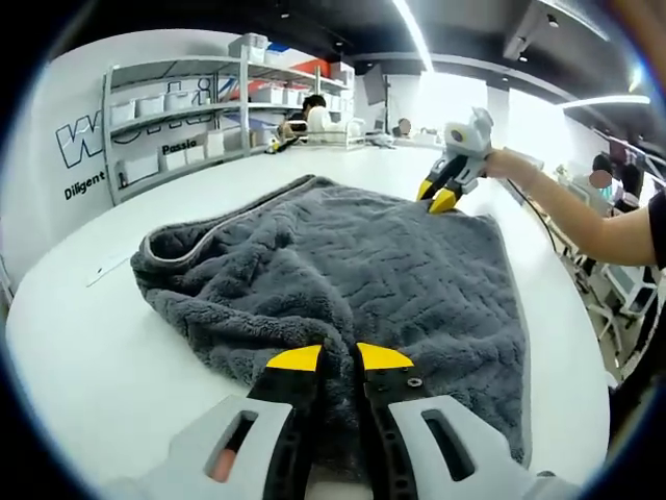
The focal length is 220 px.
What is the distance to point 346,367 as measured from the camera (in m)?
0.099

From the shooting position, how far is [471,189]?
291 millimetres

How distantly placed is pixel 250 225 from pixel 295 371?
0.559 feet

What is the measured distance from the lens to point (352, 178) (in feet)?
1.640

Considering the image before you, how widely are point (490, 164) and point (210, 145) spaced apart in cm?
256.7

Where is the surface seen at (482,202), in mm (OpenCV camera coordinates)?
(306, -98, 387)

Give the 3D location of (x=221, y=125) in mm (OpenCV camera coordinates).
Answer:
(-1524, -1616, 2273)

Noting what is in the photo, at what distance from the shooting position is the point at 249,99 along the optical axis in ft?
7.716

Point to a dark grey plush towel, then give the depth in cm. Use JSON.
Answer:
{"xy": [385, 260], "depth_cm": 18.1}

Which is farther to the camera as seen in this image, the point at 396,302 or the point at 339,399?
the point at 396,302

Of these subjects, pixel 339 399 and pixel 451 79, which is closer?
pixel 339 399

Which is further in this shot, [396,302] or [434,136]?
[434,136]

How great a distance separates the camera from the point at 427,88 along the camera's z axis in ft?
13.255

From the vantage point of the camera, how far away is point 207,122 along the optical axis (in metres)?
2.112

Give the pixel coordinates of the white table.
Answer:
[73,323]

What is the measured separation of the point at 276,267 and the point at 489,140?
355 millimetres

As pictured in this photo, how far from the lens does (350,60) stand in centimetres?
377.7

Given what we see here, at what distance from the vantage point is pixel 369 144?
143.0 cm

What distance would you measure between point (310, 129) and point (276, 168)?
630mm
